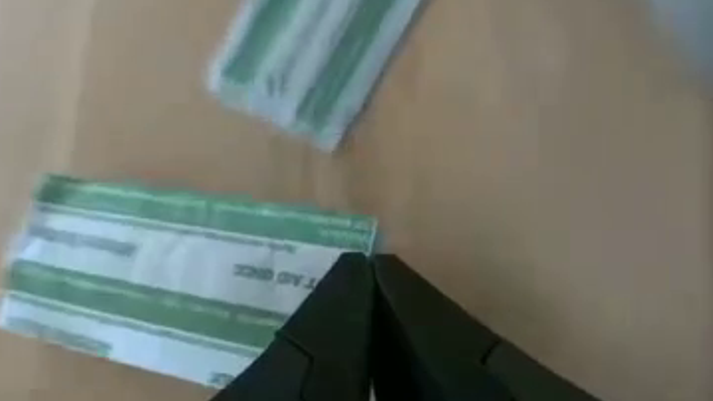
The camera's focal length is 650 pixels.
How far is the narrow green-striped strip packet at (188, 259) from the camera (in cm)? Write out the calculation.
Physical span ≈ 3.7 cm
Edge pixels: (169, 374), (200, 194)
Span in pixels = √((200 - 169)² + (374 - 194)²) = 183 px
Distance = focal length · physical span / span in pixels = 650 · 3.7 / 183 = 13.1 cm
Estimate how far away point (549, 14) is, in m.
0.13
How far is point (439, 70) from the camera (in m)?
0.13
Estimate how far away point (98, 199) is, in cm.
14.0
